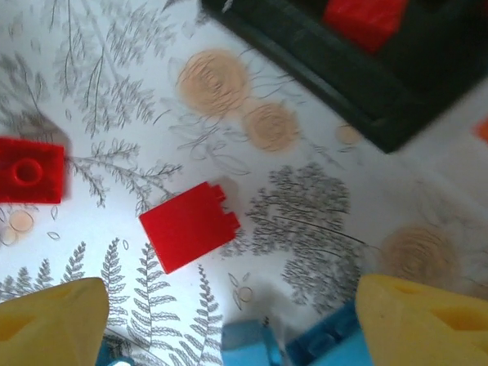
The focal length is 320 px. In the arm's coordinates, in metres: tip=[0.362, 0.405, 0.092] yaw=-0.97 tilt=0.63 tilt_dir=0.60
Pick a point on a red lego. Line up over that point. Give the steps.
Red lego: at (187, 226)
Spot straight below the gripper: (231, 265)
Error right in the picture ≈ -0.020 m
Error up in the picture ≈ 0.020 m
Picture right, in the arm's axes = (cos(yaw), sin(yaw)) = (cos(-0.97), sin(-0.97)) = (0.565, -0.825)
Picture up, in the arm's axes = (-sin(yaw), cos(yaw)) = (0.825, 0.565)
Move = error right × picture right + error up × picture up = -0.020 × (0.565, -0.825) + 0.020 × (0.825, 0.565) = (0.005, 0.028) m
Goal = tip + move = (0.362, 0.405) + (0.005, 0.028) = (0.367, 0.433) m
Length of the move = √(0.005² + 0.028²) = 0.028 m
Lined up to begin with (within 0.02 m)? 0.028 ≥ 0.02, so no
